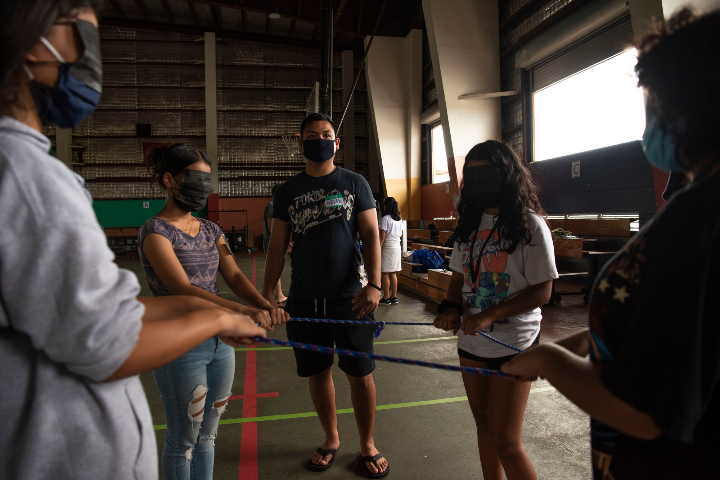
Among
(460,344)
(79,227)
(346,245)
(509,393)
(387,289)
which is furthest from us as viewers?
(387,289)

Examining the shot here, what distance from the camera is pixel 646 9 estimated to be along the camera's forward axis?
214 inches

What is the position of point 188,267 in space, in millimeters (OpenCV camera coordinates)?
(-746, 120, 1821)

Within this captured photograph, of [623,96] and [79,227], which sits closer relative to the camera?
[79,227]

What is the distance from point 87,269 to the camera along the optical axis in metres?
0.64

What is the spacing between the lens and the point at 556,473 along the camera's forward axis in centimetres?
233

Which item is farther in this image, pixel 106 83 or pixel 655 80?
pixel 106 83

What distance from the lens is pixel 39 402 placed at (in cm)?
68

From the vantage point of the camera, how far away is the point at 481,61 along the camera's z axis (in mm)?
9852

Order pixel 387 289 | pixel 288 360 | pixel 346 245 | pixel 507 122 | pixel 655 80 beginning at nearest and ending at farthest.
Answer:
pixel 655 80 < pixel 346 245 < pixel 288 360 < pixel 387 289 < pixel 507 122

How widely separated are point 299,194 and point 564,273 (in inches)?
223

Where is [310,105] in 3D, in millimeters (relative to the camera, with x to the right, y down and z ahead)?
(-1263, -3461, 10789)

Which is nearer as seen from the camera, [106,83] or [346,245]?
[346,245]

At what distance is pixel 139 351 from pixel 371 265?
1.80m

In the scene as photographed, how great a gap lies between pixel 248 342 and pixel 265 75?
57.9 ft

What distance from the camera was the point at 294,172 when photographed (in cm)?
1727

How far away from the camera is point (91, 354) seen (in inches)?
25.8

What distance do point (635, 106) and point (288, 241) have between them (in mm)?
6543

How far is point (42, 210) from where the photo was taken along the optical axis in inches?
24.2

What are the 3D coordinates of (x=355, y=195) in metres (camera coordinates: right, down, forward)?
(-0.03, -0.26, 2.44)

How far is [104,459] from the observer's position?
73 centimetres

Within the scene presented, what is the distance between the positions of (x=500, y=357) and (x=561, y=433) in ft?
4.98

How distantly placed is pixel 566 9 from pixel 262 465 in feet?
30.0
